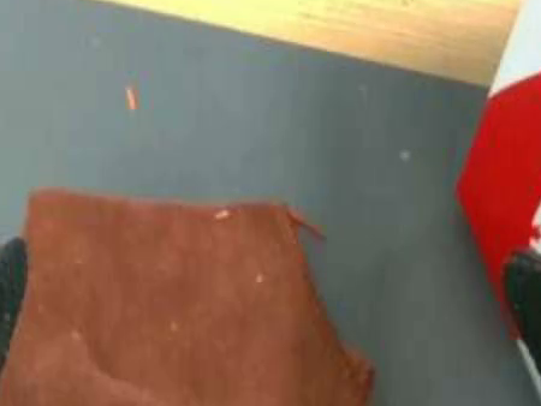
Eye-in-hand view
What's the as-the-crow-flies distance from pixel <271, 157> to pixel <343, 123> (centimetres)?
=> Best guess: 4.8 cm.
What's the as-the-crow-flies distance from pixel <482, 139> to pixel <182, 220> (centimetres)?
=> Best guess: 14.0 cm.
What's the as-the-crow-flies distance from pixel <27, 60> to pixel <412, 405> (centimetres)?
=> Best guess: 27.9 cm.
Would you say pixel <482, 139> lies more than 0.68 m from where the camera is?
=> no
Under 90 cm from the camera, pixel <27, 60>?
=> yes
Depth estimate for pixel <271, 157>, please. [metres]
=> 0.332 m or so.
